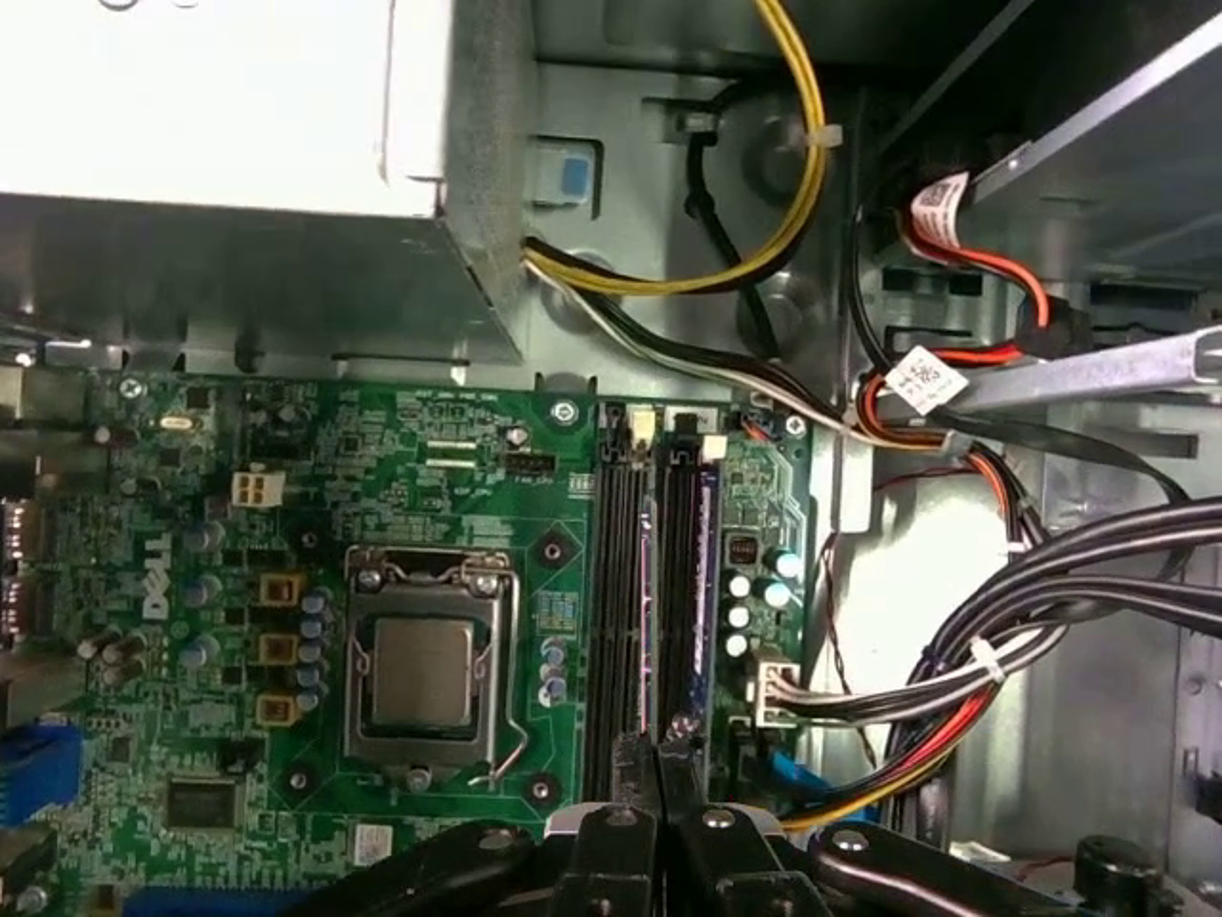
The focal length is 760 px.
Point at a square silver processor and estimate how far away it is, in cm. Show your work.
Pixel: (422, 654)
Edge pixels: (420, 724), (424, 619)
Size in the image = √((424 - 420)² + (724 - 619)²) = 105 px
True size ≈ 3.2 cm
Distance = focal length · true size / size in the image = 760 · 3.2 / 105 = 23.2 cm
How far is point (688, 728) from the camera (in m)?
0.231
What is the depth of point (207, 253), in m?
0.117
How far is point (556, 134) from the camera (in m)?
0.246
